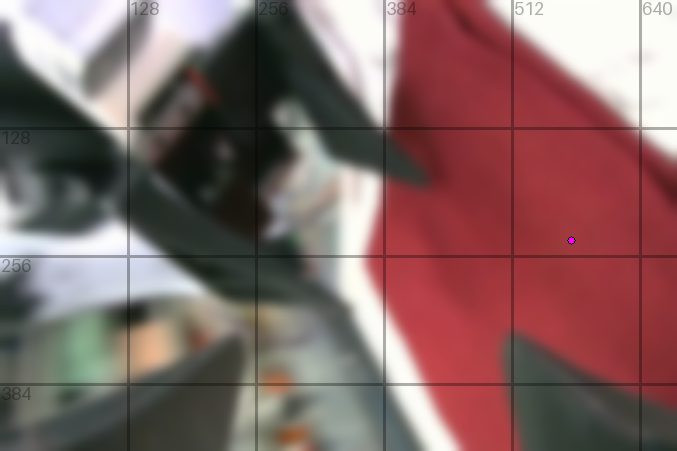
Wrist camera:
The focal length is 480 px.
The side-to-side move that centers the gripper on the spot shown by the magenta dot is 8.2 cm to the right.
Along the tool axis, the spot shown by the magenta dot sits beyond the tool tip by 5.9 cm.
